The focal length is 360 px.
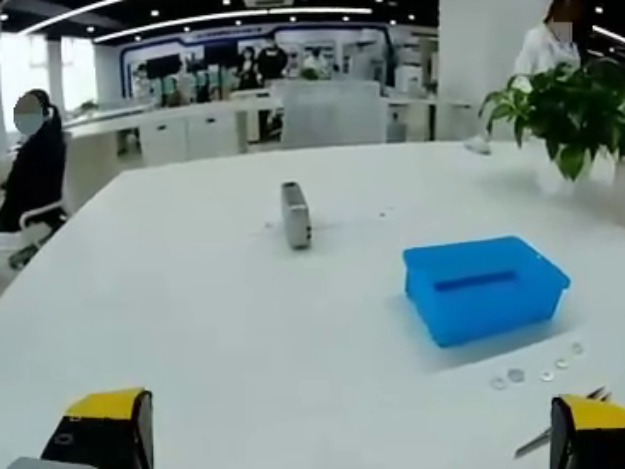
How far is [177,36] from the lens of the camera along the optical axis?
4.771 m

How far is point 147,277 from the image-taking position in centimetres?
48.0

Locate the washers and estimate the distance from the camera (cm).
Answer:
(530,374), 27.8 cm

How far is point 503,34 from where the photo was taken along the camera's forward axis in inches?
97.29

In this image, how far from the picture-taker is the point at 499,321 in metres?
0.322

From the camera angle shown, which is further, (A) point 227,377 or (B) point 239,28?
(B) point 239,28

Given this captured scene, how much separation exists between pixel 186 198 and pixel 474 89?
10.142 feet

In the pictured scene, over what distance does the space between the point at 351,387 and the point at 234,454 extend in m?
0.119

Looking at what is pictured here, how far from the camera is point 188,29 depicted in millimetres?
4725

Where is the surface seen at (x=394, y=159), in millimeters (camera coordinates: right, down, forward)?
(224, -207, 959)

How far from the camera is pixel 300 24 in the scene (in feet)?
15.544

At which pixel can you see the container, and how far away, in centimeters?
(481, 287), 41.0 centimeters

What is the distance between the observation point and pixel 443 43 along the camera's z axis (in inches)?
127.88

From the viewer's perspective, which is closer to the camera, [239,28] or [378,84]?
[378,84]

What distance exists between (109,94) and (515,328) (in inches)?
250.12

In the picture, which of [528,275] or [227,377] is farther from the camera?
[528,275]

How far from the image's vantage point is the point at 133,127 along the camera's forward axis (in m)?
2.477

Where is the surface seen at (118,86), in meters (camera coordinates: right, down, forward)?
(-3.339, -2.412, 5.045)

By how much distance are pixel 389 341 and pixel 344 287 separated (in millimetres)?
108
